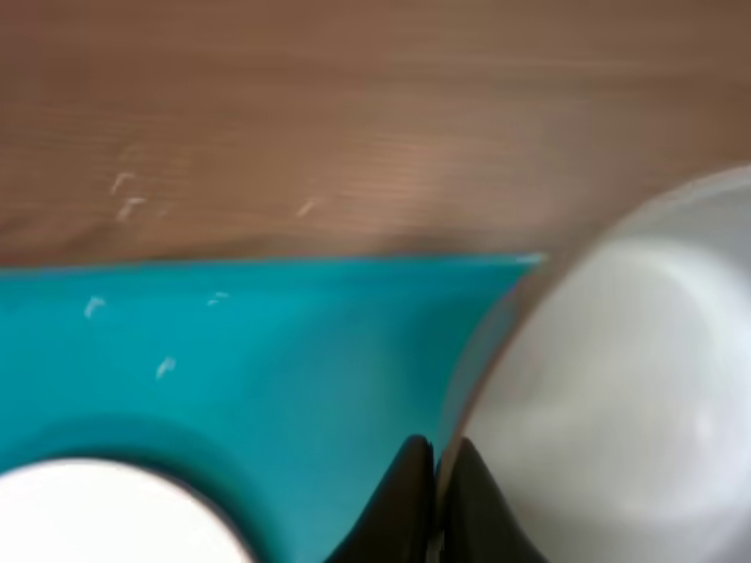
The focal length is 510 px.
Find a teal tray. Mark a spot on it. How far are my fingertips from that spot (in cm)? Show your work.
Where the fingertips would meet: pixel (435, 465), depth ≈ 9.5 cm
Teal tray: pixel (244, 376), depth ≈ 25.9 cm
Forward = object depth - fingertip depth = 25.9 - 9.5 = 16.4 cm
Right of the fingertips ≈ -9.8 cm
Down from the fingertips ≈ 1.5 cm
Total distance = √(forward² + right² + down²) = √(16.4² + (-9.8)² + 1.5²) = 19.2 cm
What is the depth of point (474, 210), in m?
0.261
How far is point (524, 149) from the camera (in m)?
0.261
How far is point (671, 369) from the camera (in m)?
0.124
